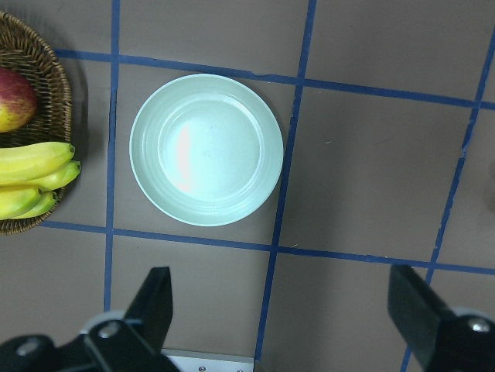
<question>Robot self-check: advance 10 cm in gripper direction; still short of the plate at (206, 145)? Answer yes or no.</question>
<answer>yes</answer>
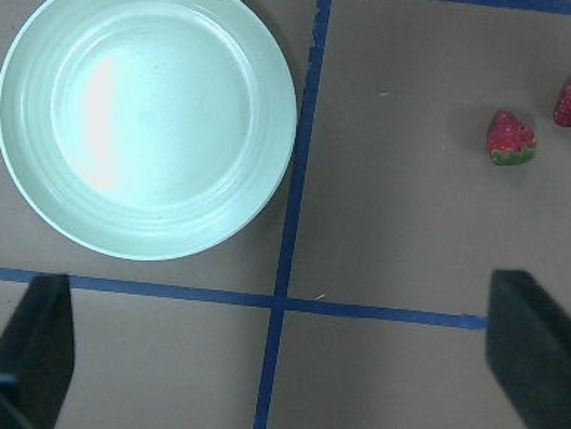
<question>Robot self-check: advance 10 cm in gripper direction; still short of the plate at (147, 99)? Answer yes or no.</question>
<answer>yes</answer>
